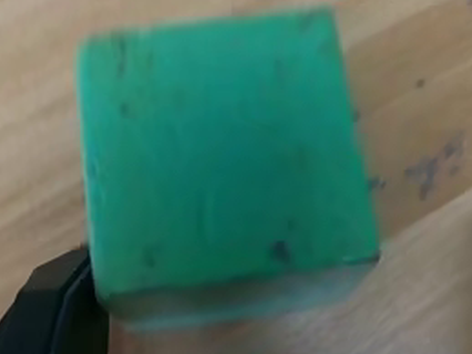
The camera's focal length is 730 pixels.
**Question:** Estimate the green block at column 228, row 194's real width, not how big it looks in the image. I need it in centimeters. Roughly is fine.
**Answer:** 4 cm.

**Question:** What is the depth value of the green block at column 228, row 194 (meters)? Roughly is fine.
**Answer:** 0.11 m.

